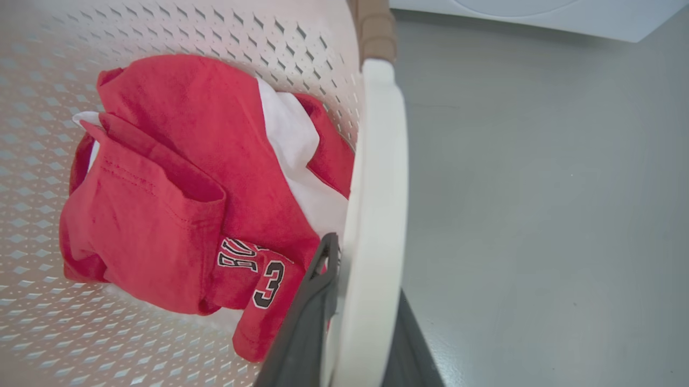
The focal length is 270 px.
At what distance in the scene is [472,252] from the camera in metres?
0.211

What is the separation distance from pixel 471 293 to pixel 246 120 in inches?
8.39

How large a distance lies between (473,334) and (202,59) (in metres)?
0.281

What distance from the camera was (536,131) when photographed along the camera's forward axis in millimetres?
209

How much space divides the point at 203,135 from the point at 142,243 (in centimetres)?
8.4

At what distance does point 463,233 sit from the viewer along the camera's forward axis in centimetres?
21.3

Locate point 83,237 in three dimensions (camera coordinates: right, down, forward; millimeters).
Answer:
(-186, 31, 179)

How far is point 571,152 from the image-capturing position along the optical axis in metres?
0.202

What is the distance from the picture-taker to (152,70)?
0.169m

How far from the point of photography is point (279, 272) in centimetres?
15.9

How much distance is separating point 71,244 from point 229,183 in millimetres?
135

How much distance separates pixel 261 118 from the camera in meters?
0.167

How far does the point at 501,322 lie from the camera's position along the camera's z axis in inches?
8.02

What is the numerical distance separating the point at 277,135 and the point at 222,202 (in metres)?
0.055

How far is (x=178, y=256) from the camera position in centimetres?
17.0

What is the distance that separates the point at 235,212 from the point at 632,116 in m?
0.311

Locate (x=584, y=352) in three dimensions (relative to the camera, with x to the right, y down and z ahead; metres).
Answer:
(0.184, 0.121, 0.189)

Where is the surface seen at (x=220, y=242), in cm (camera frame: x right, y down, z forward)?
(-8.2, 3.3, 17.4)
